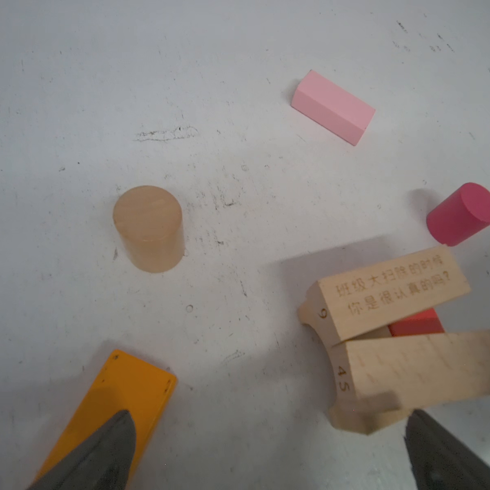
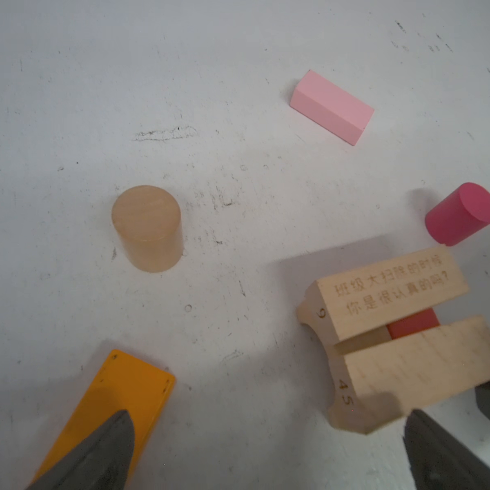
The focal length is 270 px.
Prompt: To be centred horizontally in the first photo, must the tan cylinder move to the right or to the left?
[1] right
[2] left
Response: 1

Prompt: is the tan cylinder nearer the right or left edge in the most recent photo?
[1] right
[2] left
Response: 2

